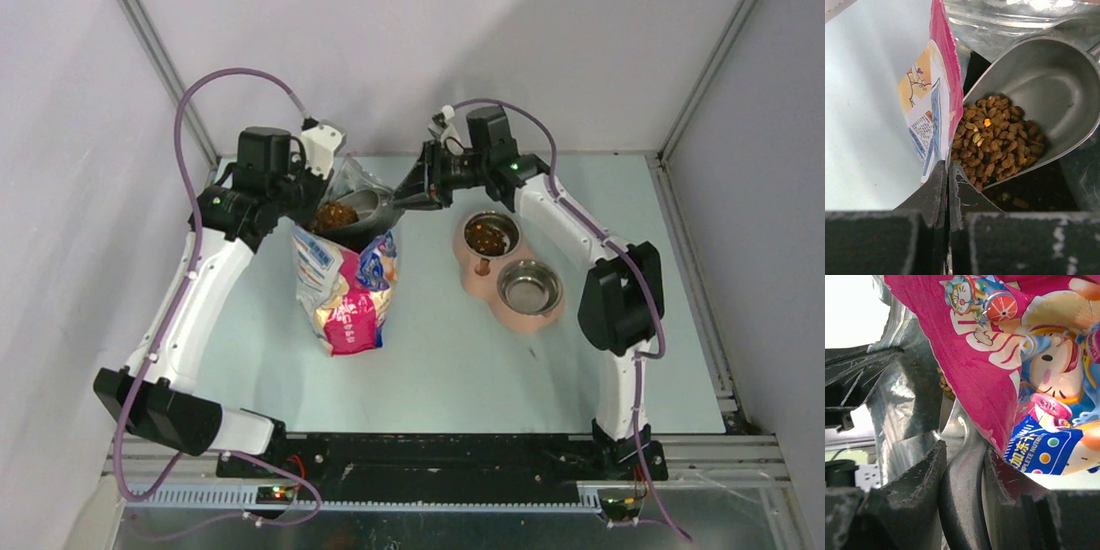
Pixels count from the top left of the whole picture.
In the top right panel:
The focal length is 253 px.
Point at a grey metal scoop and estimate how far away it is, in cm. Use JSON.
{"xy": [1048, 93], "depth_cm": 18.1}
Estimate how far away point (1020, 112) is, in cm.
19.0
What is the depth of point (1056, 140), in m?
0.17
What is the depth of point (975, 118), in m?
0.19
